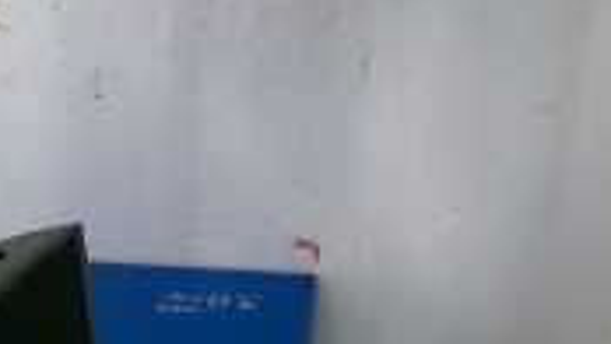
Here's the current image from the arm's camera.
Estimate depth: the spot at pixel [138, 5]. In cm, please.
~27.0cm

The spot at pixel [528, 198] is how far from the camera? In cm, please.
~27.9cm

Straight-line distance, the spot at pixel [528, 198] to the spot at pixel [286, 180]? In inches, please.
~3.6in

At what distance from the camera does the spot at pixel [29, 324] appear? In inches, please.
~3.3in

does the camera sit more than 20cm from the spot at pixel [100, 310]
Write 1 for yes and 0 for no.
1

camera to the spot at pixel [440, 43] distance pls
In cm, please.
~26.6cm

